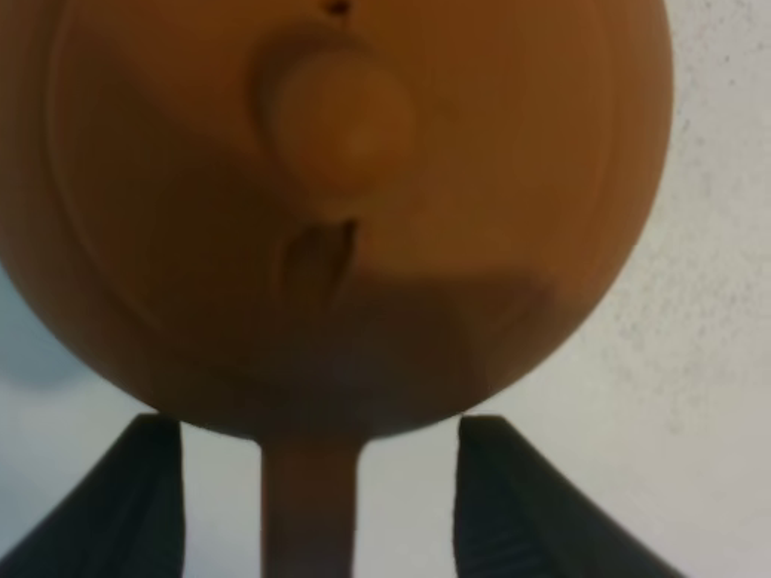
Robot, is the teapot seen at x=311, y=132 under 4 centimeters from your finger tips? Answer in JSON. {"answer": false}
